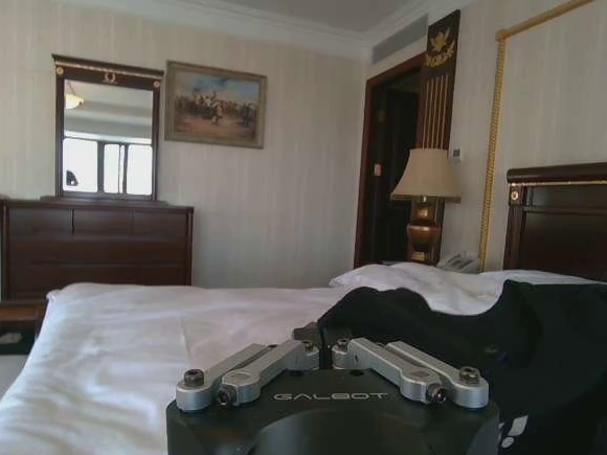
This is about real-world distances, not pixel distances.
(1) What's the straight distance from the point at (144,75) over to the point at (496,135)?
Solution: Roughly 2.42m.
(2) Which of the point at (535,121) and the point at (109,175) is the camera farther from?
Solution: The point at (109,175).
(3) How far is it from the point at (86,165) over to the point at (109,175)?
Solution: Roughly 0.16m.
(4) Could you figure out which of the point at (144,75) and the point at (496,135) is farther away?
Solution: The point at (144,75).
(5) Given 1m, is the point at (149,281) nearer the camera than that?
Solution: No.
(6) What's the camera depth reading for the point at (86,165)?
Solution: Roughly 2.94m.
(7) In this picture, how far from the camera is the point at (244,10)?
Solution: Roughly 3.29m.
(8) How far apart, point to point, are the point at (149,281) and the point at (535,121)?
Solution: Roughly 2.48m.
